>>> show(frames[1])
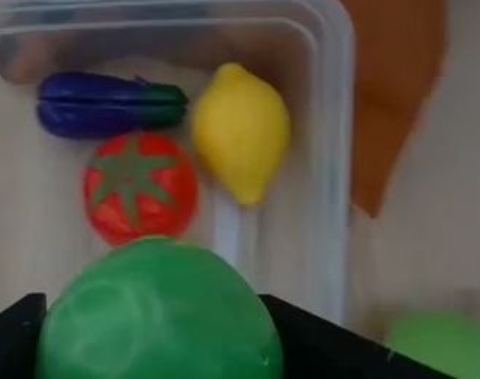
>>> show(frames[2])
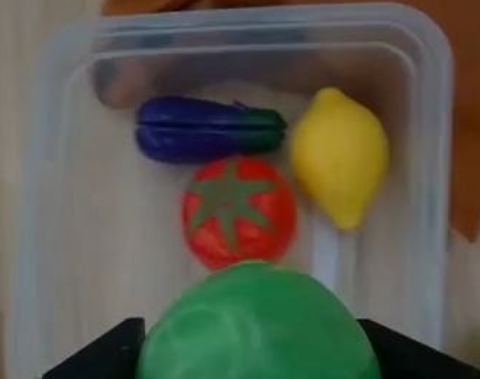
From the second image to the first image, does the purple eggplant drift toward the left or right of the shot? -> Left.
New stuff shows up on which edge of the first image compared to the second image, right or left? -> Right.
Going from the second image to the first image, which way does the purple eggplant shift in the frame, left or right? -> Left.
